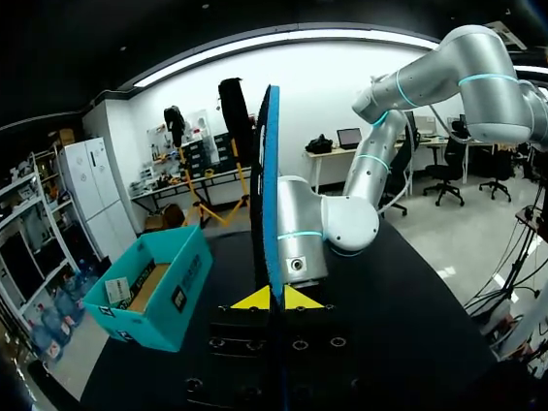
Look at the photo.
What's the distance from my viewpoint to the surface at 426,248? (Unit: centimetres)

I'd estimate 146 centimetres.

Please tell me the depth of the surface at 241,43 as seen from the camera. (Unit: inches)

Roughly 84 inches from the viewpoint.

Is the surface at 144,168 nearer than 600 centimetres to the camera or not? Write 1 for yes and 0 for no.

1

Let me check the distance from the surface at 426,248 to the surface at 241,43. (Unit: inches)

Roughly 129 inches in a straight line.

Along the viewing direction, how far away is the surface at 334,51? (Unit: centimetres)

It's 242 centimetres away.

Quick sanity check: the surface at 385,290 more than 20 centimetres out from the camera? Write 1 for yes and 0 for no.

1

